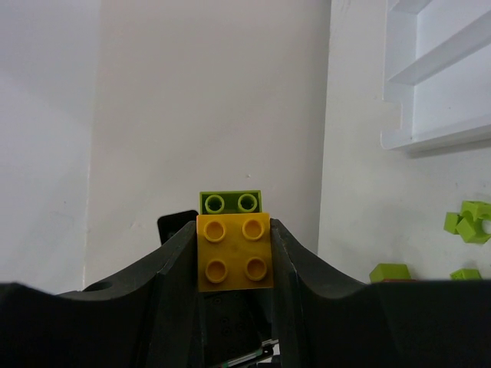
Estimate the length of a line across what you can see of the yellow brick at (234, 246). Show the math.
Physical span ≈ 3.1 cm
Endpoints: (233, 214), (236, 289)
Apparent span = √((236 - 233)² + (289 - 214)²) = 75 px
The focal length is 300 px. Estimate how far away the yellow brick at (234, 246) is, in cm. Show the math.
Distance from the camera = focal length · physical span / apparent span = 300 · 3.1 / 75 = 12.4 cm
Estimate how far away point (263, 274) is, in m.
0.122
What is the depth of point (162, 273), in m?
0.082
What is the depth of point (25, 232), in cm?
75.0
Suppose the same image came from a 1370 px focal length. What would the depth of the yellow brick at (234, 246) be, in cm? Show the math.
Distance from the camera = focal length · physical span / apparent span = 1370 · 3.1 / 75 = 56.6 cm
